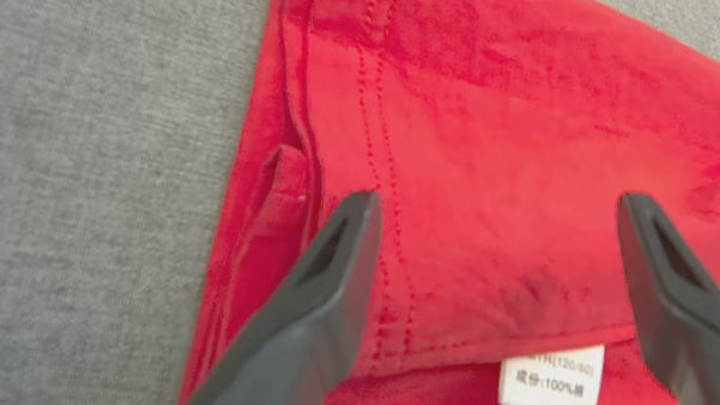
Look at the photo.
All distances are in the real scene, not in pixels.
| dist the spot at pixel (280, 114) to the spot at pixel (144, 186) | 29 mm |
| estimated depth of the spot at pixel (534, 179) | 142 mm |
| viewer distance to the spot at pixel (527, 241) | 129 mm |
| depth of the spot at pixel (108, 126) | 118 mm |
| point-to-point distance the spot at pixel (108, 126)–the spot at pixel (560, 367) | 103 mm |
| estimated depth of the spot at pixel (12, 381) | 108 mm |
